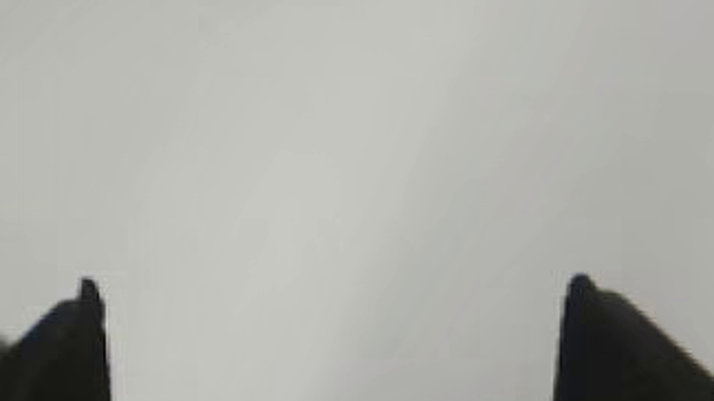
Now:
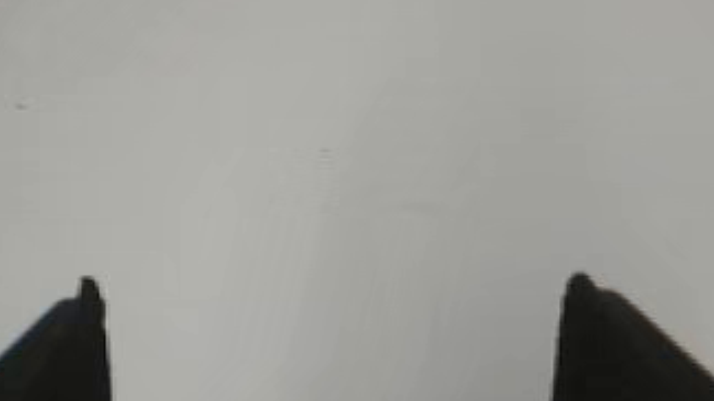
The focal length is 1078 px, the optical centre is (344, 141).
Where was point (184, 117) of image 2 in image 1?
[398, 35]
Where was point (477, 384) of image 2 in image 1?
hidden
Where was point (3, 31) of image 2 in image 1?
out of view
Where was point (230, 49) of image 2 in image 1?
out of view
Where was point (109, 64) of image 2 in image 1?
out of view
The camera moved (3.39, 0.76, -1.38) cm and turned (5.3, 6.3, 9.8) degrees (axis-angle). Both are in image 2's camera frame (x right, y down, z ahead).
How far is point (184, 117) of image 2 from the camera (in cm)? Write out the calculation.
Match in image 1: (398, 35)
Lens distortion: small
Without the rotation = (398, 35) rotated by (-5.3, -6.3, -9.8) degrees = (270, 137)
Parallax in x = 270 - 184 = 86 px
Pixels from centre = 270 - 344 = -74 px
Depth = (focal length · move right - pixels from centre · move ahead) / parallax = (1078 · 3.39 - (-74) · (-1.38)) / 86 = (3654.42 - 102.12) / 86 = 3552.3 / 86 = 41.3 cm
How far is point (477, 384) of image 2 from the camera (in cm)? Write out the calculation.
Match in image 1: hidden, so can't triangulate
Depth ≈ 36.2 cm
